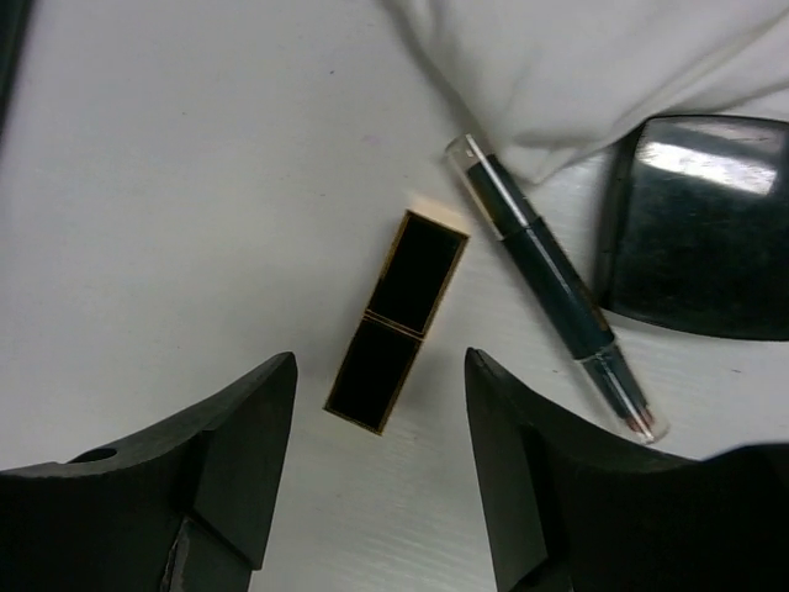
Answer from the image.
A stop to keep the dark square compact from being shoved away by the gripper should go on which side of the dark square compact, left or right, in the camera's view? Right.
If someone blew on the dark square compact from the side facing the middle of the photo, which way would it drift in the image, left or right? Right.
